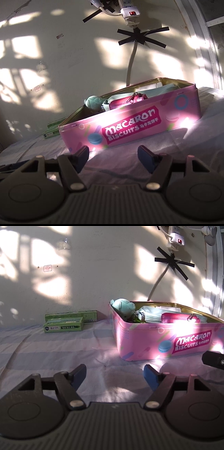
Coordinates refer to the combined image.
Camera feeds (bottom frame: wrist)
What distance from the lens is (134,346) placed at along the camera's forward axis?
0.217 metres

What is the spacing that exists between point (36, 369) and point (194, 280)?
0.704 metres

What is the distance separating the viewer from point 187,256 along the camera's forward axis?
437 mm

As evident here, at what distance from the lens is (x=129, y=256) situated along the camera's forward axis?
1.359 feet

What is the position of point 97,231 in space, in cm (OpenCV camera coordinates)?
(-5.6, -38.8, 35.0)

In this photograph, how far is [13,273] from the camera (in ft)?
1.138

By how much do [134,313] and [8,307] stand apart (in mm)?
510

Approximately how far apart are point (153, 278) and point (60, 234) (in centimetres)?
40.8

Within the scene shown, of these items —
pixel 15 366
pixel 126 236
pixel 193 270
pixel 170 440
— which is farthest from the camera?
pixel 193 270

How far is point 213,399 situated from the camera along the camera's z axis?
0.164 feet

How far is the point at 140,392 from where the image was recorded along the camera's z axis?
0.161 meters

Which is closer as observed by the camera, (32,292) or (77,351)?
(77,351)

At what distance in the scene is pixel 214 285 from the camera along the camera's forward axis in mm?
470

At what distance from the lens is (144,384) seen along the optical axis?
17.7 centimetres

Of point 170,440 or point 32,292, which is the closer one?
point 170,440

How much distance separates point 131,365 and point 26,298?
0.463m

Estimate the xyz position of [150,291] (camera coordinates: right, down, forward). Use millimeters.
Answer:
(156, -190, 488)

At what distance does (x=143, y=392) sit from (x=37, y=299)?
1.559 feet

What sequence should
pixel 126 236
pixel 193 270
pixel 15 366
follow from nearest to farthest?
1. pixel 15 366
2. pixel 126 236
3. pixel 193 270

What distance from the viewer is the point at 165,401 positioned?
63mm

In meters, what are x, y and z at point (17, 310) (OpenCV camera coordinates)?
(-0.387, -0.112, 0.417)

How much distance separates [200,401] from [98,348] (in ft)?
0.778
